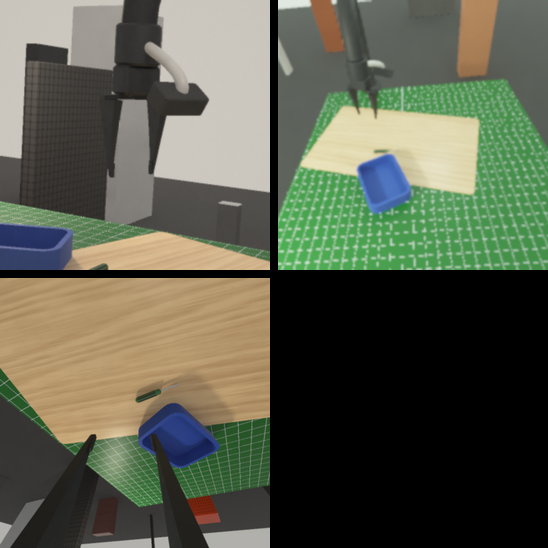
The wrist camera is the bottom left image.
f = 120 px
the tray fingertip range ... 21.4 cm.
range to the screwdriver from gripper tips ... 12.7 cm.
